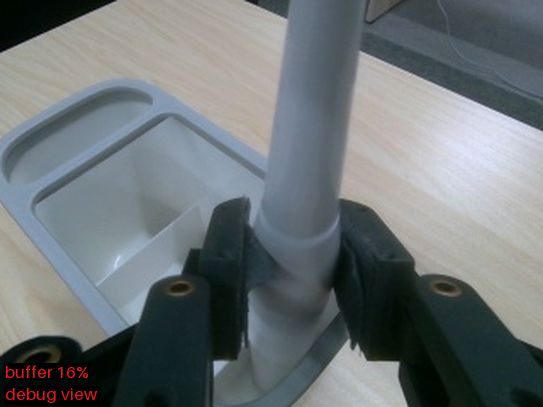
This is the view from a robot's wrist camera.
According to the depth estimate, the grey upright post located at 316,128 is 7.1 cm from the camera.
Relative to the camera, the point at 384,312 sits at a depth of 7.5 cm.
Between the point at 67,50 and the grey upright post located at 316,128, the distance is 40.0 cm.
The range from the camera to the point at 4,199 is 12.6 cm.
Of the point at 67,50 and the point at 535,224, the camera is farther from the point at 67,50.
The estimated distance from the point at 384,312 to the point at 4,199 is 13.0 cm.
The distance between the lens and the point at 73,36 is 38.7 cm.
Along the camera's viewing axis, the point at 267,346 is 9.3 cm out.
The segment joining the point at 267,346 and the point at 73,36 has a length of 42.3 cm.
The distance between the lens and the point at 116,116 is 16.5 cm.
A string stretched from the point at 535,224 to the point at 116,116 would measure 26.8 cm.
